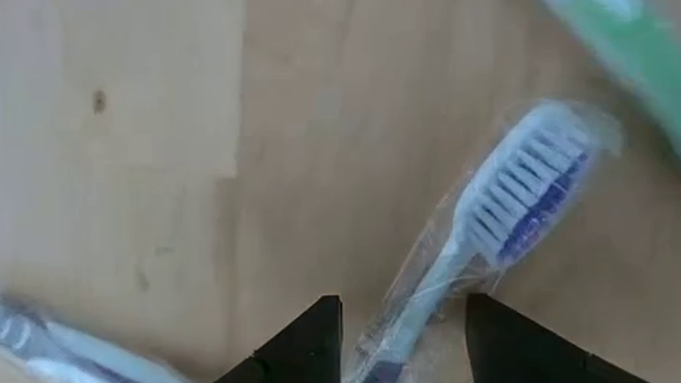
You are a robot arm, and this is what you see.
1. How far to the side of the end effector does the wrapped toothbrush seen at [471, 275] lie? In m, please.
Right 0.015 m.
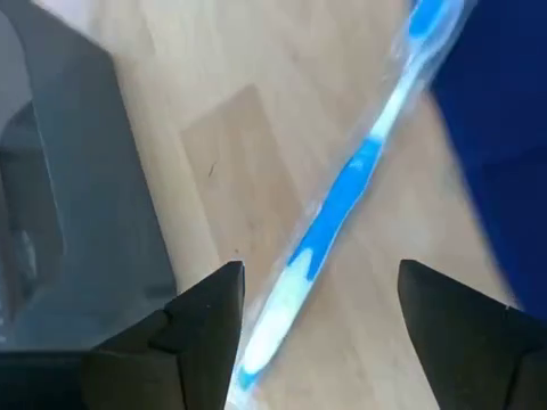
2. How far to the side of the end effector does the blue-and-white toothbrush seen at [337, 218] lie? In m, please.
Right 0.011 m.
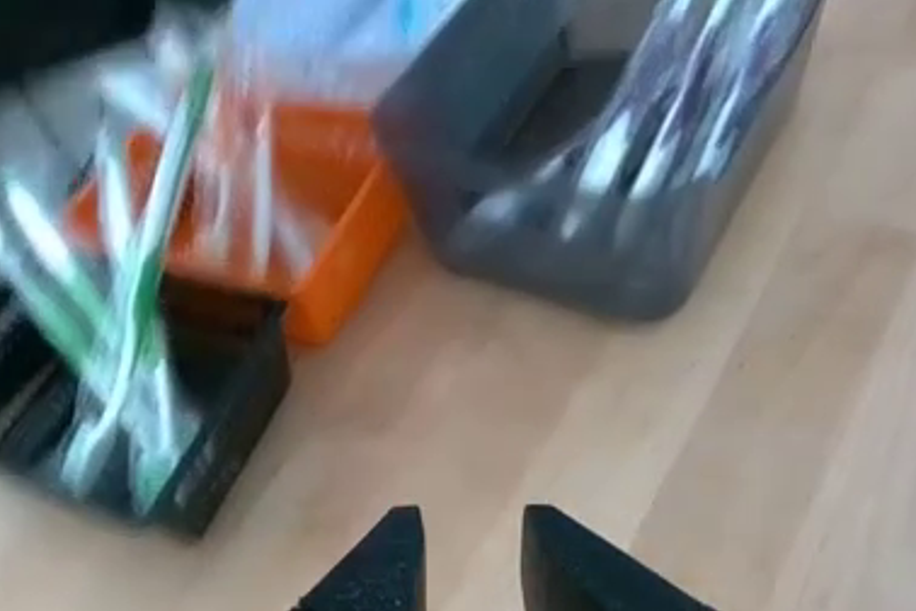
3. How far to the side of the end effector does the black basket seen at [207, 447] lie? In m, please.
Left 0.082 m.
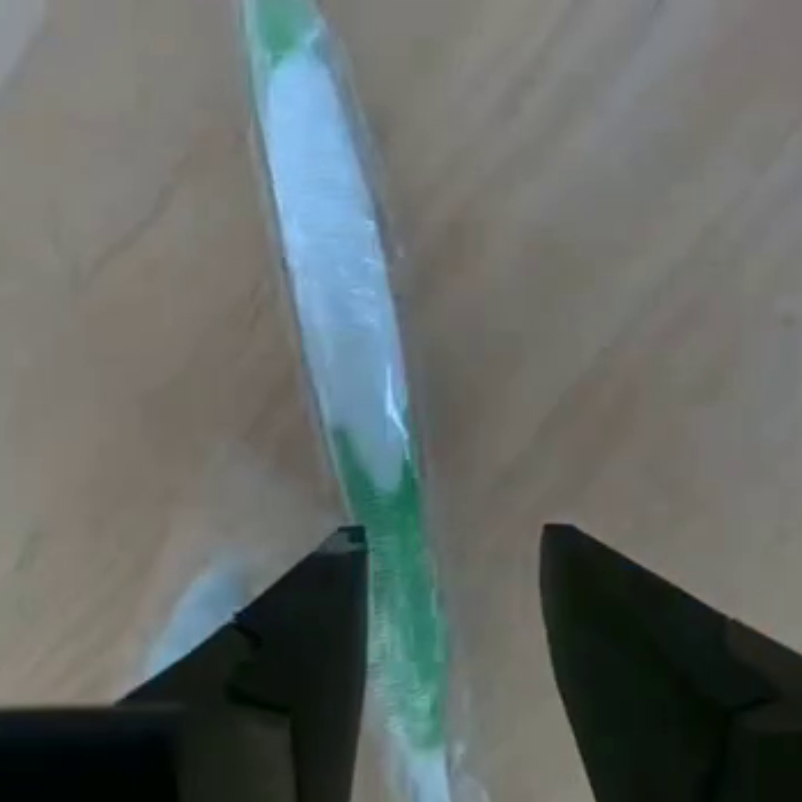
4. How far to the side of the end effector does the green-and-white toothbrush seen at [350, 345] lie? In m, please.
Left 0.015 m.
